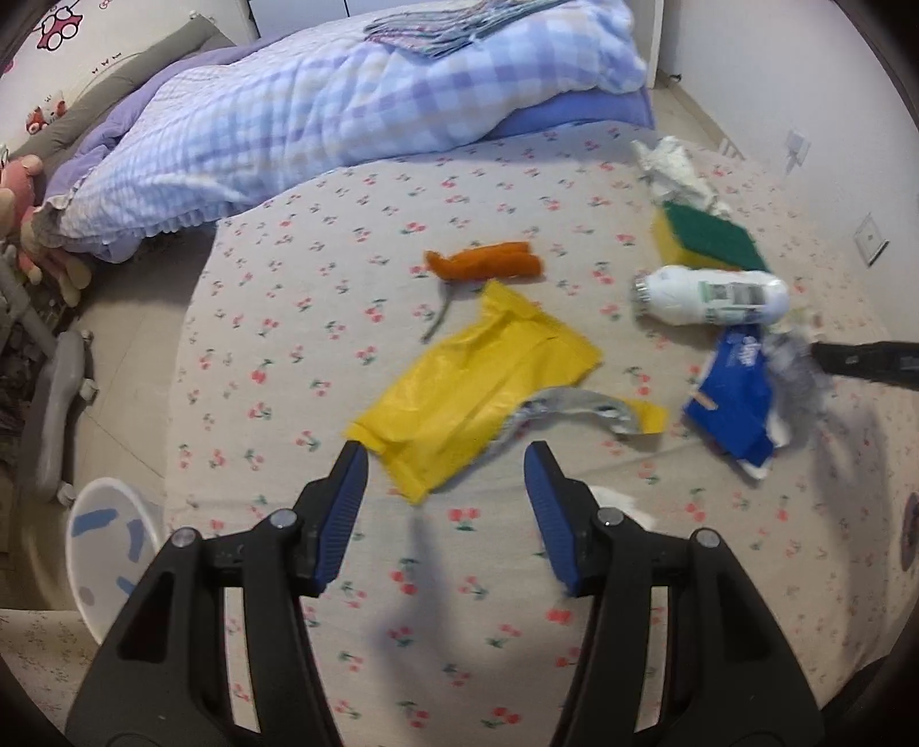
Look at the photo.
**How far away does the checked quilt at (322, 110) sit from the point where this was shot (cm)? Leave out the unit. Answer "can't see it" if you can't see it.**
30.6

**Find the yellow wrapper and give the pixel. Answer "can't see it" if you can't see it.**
(471, 380)

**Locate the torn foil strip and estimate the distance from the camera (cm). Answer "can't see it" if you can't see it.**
(575, 405), 16.7cm

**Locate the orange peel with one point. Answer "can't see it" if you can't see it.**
(489, 262)

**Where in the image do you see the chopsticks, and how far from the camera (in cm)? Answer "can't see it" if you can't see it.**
can't see it

